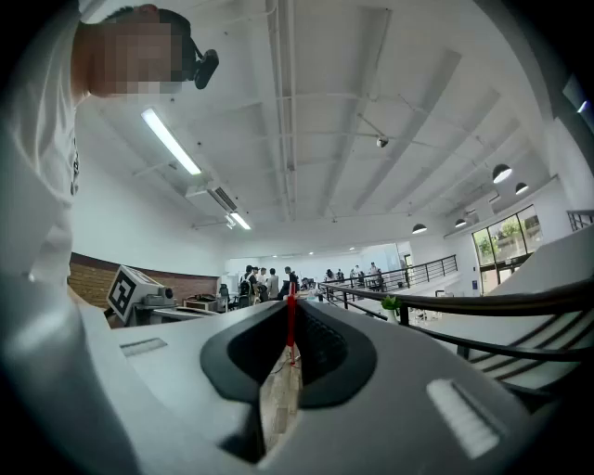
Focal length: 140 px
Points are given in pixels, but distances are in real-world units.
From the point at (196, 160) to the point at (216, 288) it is 453.1 cm.
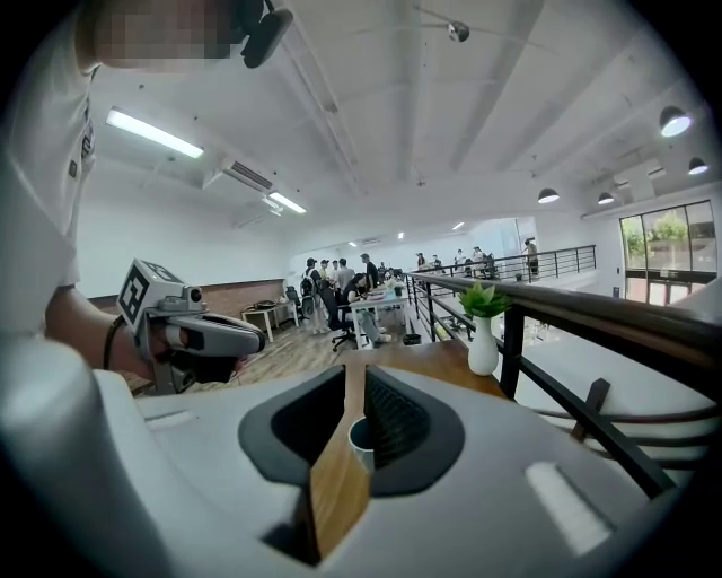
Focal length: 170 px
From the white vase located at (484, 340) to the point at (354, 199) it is 500.9 cm.
